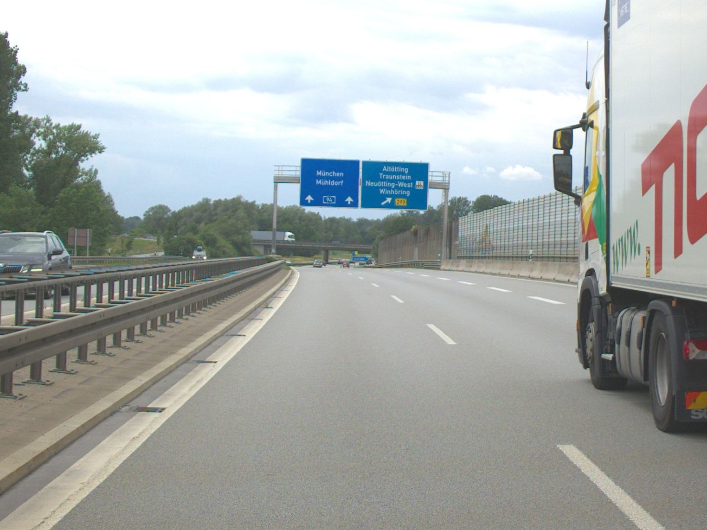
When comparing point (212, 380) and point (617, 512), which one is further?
point (212, 380)

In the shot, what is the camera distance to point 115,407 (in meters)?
14.2

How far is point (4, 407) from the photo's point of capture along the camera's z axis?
525 inches

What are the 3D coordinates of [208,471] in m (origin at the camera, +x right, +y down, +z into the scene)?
(-1.00, 1.42, 10.99)

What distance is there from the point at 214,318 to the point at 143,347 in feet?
27.5

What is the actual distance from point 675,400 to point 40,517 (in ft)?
19.2

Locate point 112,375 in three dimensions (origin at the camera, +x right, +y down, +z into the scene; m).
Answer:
(-2.57, 1.17, 16.96)

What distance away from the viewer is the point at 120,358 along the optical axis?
62.4 feet

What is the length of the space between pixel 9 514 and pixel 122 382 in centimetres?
731

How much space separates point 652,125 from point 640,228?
109 centimetres

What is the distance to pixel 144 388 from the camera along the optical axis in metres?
16.1

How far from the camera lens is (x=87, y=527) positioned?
28.8 feet

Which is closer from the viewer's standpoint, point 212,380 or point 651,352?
point 651,352

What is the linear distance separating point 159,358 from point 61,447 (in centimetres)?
835

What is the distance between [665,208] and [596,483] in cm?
323

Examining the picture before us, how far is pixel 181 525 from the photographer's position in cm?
886

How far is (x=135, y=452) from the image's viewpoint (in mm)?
11919

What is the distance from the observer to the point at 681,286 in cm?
1201

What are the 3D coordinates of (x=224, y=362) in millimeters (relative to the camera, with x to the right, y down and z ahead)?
(-1696, 1277, 20911)

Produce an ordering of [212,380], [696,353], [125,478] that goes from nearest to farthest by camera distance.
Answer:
[125,478]
[696,353]
[212,380]

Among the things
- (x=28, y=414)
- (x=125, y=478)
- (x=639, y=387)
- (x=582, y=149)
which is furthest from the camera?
(x=582, y=149)

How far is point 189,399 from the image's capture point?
1599 centimetres

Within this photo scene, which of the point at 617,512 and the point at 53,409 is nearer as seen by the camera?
the point at 617,512
